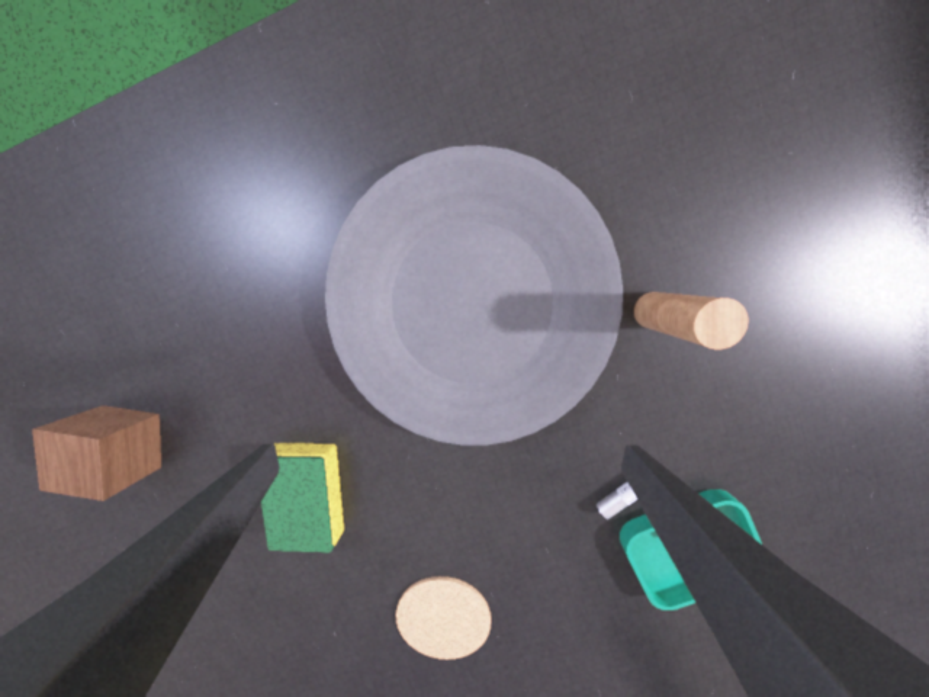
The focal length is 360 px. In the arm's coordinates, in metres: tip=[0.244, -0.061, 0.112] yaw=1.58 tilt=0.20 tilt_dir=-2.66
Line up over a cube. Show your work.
Cube: pixel (97, 452)
Spot straight below the gripper: (474, 343)
Error right in the image: about -0.291 m
Error up in the image: about -0.085 m
Image right, in the arm's axes = (cos(yaw), sin(yaw)) = (cos(1.58), sin(1.58)) = (-0.009, 1.000)
Image up, in the arm's axes = (-sin(yaw), cos(yaw)) = (-1.000, -0.009)
Move = error right * image right + error up * image up = -0.291 * (-0.009, 1.000) + (-0.085) * (-1.000, -0.009) = (0.088, -0.290) m
Goal = tip + move = (0.244, -0.061) + (0.088, -0.290) = (0.332, -0.351) m
Distance to move = sqrt(0.088^2 + (-0.290)^2) = 0.303 m
Lined up before moving (within 0.02 m)? 0.303 >= 0.02, so no
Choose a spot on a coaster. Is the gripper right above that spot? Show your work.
Coaster: pixel (443, 617)
Spot straight below the gripper: (474, 343)
Error right in the image: about -0.025 m
Error up in the image: about -0.274 m
Image right, in the arm's axes = (cos(yaw), sin(yaw)) = (cos(1.58), sin(1.58)) = (-0.009, 1.000)
Image up, in the arm's axes = (-sin(yaw), cos(yaw)) = (-1.000, -0.009)
Move = error right * image right + error up * image up = -0.025 * (-0.009, 1.000) + (-0.274) * (-1.000, -0.009) = (0.274, -0.023) m
Goal = tip + move = (0.244, -0.061) + (0.274, -0.023) = (0.518, -0.084) m
Distance to move = sqrt(0.274^2 + (-0.023)^2) = 0.275 m
Lined up (within 0.02 m)? 0.275 >= 0.02, so no
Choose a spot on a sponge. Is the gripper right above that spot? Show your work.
Sponge: pixel (304, 500)
Spot straight below the gripper: (474, 343)
Error right in the image: about -0.141 m
Error up in the image: about -0.136 m
Image right, in the arm's axes = (cos(yaw), sin(yaw)) = (cos(1.58), sin(1.58)) = (-0.009, 1.000)
Image up, in the arm's axes = (-sin(yaw), cos(yaw)) = (-1.000, -0.009)
Move = error right * image right + error up * image up = -0.141 * (-0.009, 1.000) + (-0.136) * (-1.000, -0.009) = (0.137, -0.140) m
Goal = tip + move = (0.244, -0.061) + (0.137, -0.140) = (0.381, -0.201) m
Distance to move = sqrt(0.137^2 + (-0.140)^2) = 0.196 m
Lined up (within 0.02 m)? 0.196 >= 0.02, so no
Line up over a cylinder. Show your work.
Cylinder: pixel (693, 318)
Spot straight below the gripper: (474, 343)
Error right in the image: about 0.126 m
Error up in the image: about 0.033 m
Image right, in the arm's axes = (cos(yaw), sin(yaw)) = (cos(1.58), sin(1.58)) = (-0.009, 1.000)
Image up, in the arm's axes = (-sin(yaw), cos(yaw)) = (-1.000, -0.009)
Move = error right * image right + error up * image up = 0.126 * (-0.009, 1.000) + 0.033 * (-1.000, -0.009) = (-0.034, 0.126) m
Goal = tip + move = (0.244, -0.061) + (-0.034, 0.126) = (0.210, 0.065) m
Distance to move = sqrt((-0.034)^2 + 0.126^2) = 0.131 m
Lined up before moving (within 0.02 m)? 0.131 >= 0.02, so no
